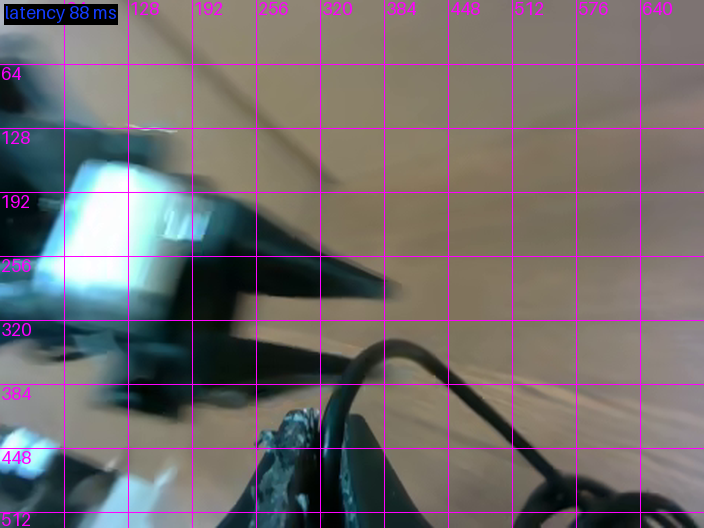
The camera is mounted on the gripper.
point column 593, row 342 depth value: 458 mm
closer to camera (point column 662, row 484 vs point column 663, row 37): point column 662, row 484
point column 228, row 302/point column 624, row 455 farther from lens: point column 624, row 455
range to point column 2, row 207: 187 mm
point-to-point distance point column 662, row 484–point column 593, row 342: 135 mm
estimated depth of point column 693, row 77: 535 mm
